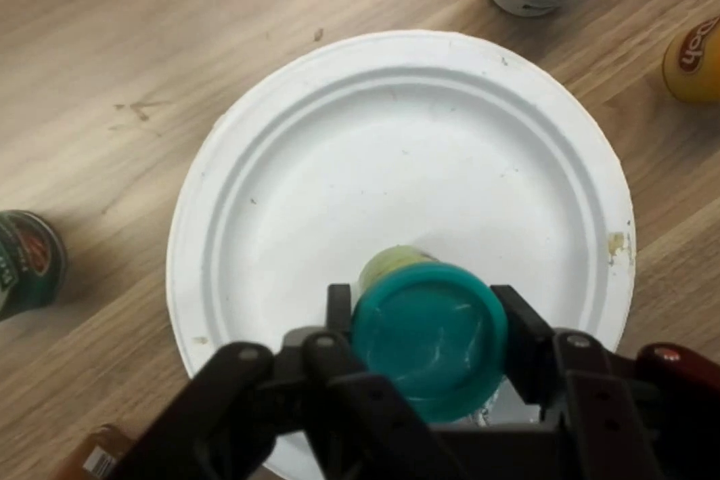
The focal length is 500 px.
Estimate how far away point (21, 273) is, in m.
0.185
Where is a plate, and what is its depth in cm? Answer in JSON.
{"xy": [411, 141], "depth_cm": 23.6}
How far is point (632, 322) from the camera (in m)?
0.262
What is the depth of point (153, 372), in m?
0.235
